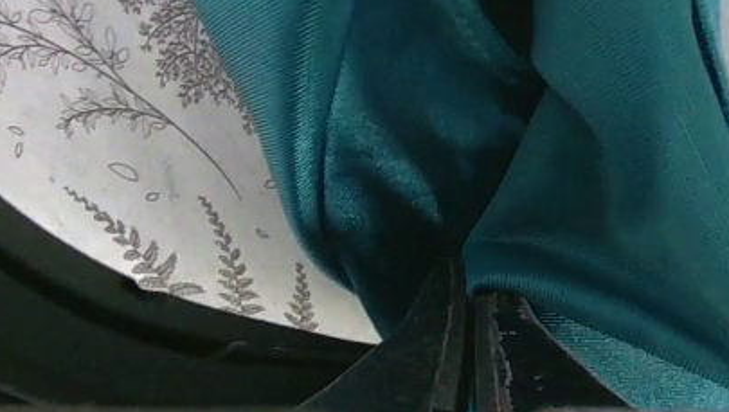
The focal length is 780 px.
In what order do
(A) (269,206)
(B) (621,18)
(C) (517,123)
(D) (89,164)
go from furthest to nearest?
(D) (89,164), (A) (269,206), (C) (517,123), (B) (621,18)

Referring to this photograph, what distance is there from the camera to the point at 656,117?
113 mm

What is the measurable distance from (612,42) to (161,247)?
13.0cm

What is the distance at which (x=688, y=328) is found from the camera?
12.6cm

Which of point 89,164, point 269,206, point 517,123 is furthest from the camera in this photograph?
point 89,164

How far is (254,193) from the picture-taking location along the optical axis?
182 millimetres

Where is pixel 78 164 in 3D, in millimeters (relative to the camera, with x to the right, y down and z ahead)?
(-70, -11, 205)

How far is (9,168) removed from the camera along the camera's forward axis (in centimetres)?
21.8

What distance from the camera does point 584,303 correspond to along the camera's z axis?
5.22 inches

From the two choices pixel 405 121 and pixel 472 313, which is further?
pixel 405 121

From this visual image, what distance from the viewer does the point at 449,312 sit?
114mm

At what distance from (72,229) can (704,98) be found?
16.7cm

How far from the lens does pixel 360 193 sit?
154mm

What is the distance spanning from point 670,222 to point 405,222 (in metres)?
0.06

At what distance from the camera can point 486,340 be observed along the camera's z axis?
101 mm

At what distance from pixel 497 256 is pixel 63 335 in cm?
7.0

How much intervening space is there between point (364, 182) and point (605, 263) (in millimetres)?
49

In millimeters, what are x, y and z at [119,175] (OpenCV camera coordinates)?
(-58, -8, 200)

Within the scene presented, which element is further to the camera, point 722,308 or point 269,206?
point 269,206

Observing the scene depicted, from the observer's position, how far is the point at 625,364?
0.455ft

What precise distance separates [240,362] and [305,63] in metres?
0.05

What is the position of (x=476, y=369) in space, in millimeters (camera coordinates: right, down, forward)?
(14, 20, 97)
